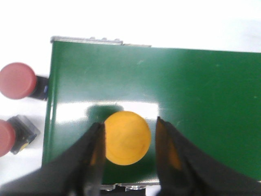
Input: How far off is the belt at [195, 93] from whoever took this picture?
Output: It's about 23.0 centimeters away.
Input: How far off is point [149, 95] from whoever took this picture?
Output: It's about 22.5 centimeters away.
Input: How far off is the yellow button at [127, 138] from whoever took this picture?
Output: It's about 14.3 centimeters away.
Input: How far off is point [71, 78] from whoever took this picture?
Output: It's about 21.7 centimeters away.
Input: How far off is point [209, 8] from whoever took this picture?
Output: It's about 31.4 centimeters away.
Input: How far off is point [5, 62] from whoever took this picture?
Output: It's about 27.7 centimeters away.
